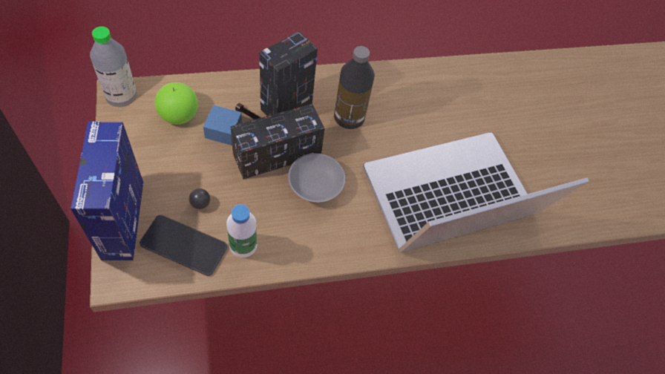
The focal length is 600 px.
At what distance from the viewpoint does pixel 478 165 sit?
123.2cm

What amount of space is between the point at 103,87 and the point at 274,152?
377 mm

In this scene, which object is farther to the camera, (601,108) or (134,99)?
(601,108)

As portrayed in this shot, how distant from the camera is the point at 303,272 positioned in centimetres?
108.9

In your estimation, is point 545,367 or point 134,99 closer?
point 134,99

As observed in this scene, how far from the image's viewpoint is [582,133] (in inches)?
51.89

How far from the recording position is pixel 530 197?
39.00 inches

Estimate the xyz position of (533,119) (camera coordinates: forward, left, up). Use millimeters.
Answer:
(1326, -445, 150)

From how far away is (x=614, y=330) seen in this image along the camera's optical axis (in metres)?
1.751

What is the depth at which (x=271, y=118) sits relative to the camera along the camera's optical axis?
1.142m

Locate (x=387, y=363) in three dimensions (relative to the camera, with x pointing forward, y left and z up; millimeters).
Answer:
(1640, -150, -485)

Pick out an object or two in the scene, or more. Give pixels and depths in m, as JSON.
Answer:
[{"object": "bottle", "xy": [242, 231], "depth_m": 1.013}, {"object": "laptop", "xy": [452, 191], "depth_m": 1.194}]

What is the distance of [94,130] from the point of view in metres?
0.976

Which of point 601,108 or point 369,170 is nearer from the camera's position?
point 369,170

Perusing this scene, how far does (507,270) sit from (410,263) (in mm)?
807

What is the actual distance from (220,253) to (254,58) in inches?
48.29

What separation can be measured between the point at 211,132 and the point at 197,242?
23.4 centimetres

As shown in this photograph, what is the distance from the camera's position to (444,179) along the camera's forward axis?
1.206 m
